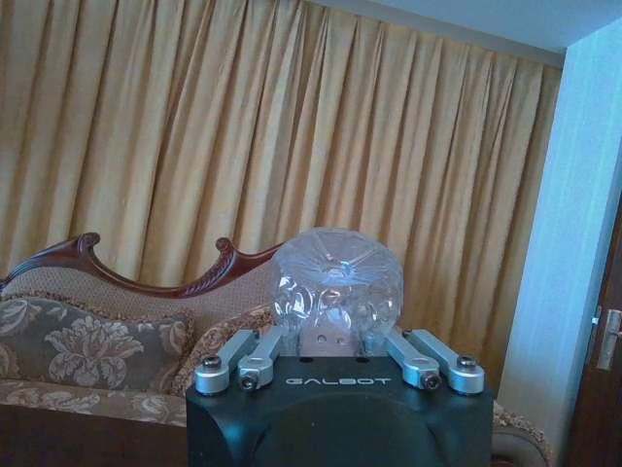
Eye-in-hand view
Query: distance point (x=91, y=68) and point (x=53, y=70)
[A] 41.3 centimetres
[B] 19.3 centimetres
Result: B
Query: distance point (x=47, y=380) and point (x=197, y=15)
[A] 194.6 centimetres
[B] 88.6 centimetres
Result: A
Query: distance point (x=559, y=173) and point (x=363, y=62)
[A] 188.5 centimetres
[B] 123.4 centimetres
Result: B
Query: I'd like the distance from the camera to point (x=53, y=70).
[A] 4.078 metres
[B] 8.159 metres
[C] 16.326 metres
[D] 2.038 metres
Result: D
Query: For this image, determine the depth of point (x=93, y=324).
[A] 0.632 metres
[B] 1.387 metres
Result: B
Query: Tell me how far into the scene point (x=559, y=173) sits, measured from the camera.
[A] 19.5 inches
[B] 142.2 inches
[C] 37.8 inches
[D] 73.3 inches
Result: D
